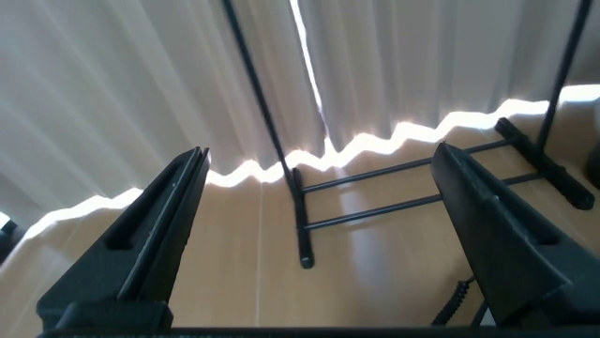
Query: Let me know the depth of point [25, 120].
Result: 109 centimeters
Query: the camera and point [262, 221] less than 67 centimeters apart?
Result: no
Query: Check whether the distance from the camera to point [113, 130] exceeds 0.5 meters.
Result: yes
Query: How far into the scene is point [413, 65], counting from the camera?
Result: 102 centimeters
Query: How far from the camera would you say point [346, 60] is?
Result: 101 centimeters
